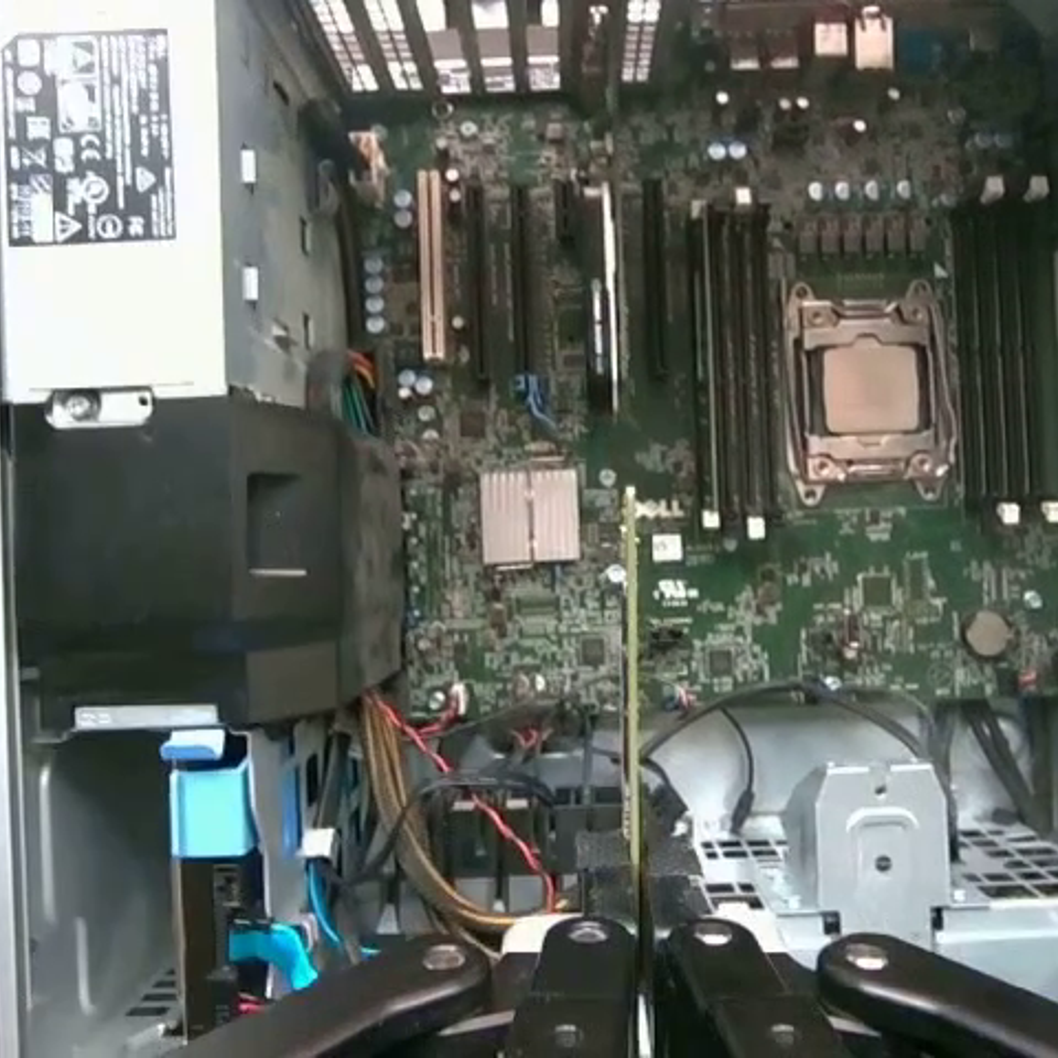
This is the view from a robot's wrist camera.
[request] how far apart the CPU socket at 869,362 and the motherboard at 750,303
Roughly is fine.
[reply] approximately 6 cm
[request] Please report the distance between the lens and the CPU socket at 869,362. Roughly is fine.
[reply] approximately 40 cm
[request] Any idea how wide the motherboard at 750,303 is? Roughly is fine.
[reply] approximately 31 cm
